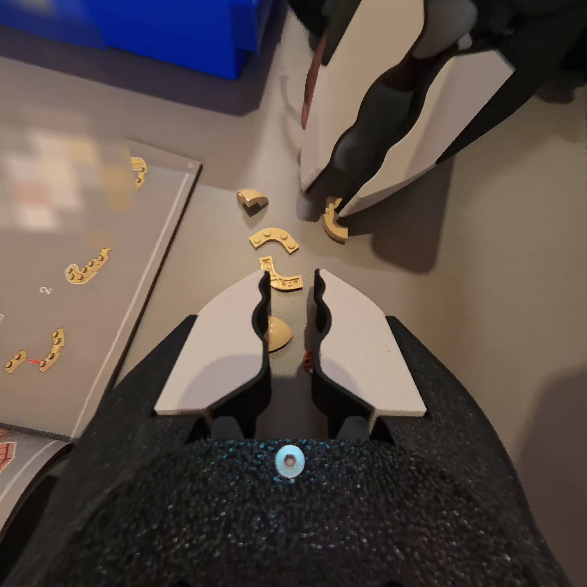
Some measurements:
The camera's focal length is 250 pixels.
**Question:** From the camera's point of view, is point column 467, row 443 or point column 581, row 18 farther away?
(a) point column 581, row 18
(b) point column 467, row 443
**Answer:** (a)

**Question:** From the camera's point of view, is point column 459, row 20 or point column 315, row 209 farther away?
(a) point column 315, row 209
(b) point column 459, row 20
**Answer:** (a)

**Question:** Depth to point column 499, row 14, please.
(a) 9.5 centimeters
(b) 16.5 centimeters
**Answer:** (a)

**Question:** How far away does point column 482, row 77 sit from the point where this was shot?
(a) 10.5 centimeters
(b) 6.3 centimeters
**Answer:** (a)

